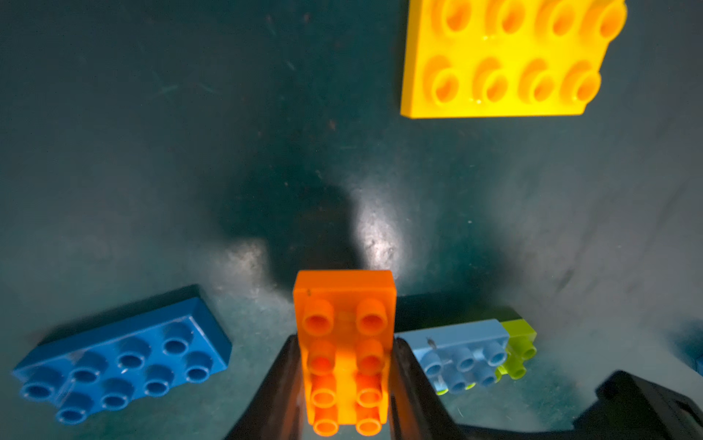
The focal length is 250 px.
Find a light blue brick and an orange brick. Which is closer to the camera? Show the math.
Light blue brick: at (460, 353), depth ≈ 11.1 cm
Orange brick: at (345, 301), depth ≈ 7.6 cm
Comparison: 7.6 < 11.1
Closer: orange brick
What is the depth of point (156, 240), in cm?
8.7
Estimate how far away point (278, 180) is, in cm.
8.5
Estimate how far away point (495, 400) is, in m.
0.179
